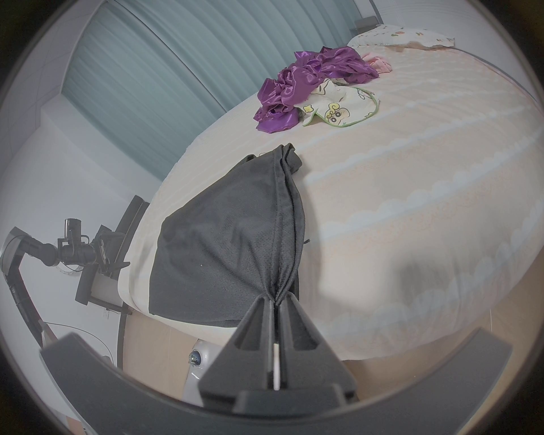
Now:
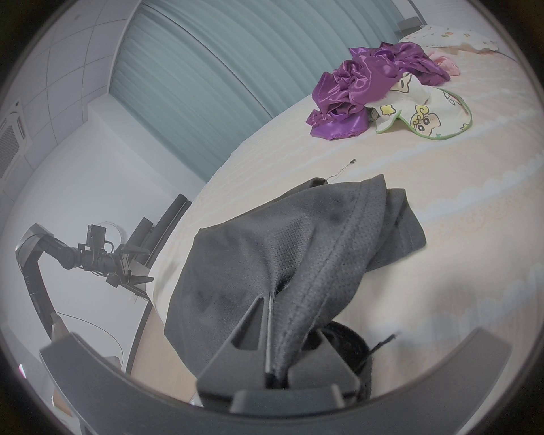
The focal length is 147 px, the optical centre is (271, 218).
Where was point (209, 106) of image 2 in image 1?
[162, 101]
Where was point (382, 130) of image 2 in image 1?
[306, 124]
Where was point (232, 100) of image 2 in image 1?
[186, 95]
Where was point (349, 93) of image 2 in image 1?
[281, 98]
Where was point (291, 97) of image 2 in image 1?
[244, 91]
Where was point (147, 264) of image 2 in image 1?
[113, 274]
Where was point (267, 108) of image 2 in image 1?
[221, 102]
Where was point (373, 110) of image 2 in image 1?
[300, 109]
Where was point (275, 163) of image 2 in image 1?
[228, 154]
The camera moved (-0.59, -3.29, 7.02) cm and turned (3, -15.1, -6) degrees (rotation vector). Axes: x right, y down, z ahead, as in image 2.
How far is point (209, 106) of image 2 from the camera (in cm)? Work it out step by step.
Match in image 1: (162, 101)
Lens distortion: too large to triangulate
Depth ≈ 138.4 cm
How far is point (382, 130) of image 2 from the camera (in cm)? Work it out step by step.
Match in image 1: (306, 124)
Lens distortion: too large to triangulate
Depth ≈ 14.6 cm
